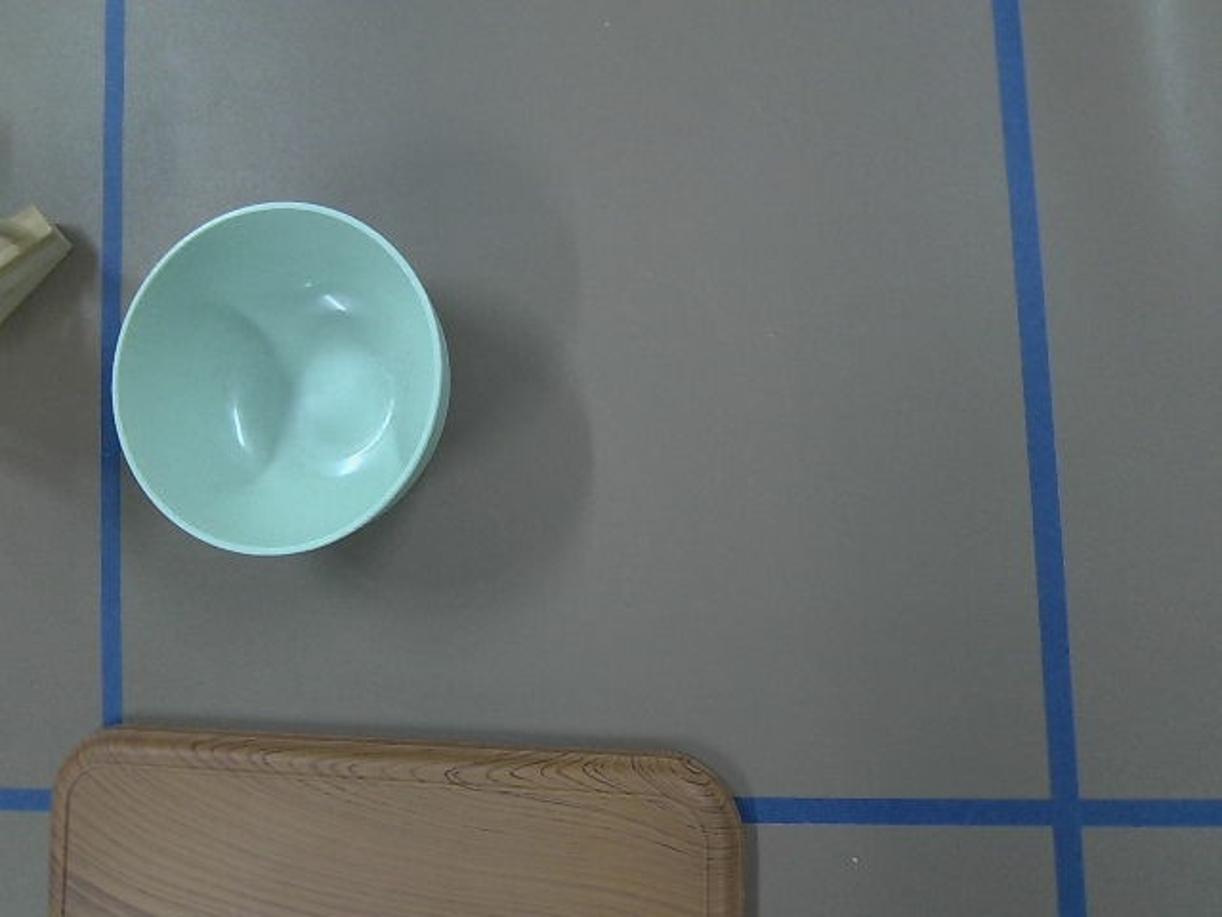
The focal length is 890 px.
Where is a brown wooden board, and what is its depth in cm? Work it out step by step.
Position in the image: (176, 822)
Edge pixels: (54, 822), (737, 822)
Size in pixels = 737 - 54 = 683 px
Real size ≈ 29.4 cm
Distance = focal length · real size / size in pixels = 890 · 29.4 / 683 = 38.3 cm
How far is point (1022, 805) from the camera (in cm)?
33.7
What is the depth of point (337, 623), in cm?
38.2
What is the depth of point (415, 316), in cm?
34.8
